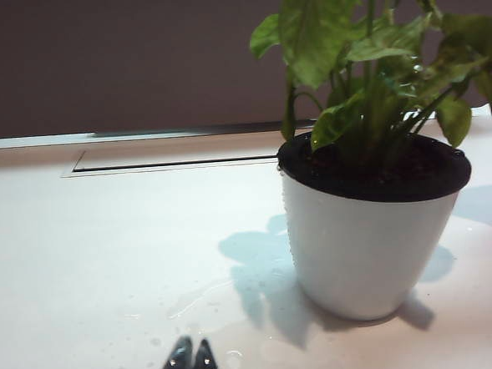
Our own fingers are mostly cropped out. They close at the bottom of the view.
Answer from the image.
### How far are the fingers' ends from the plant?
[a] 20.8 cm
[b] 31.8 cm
a

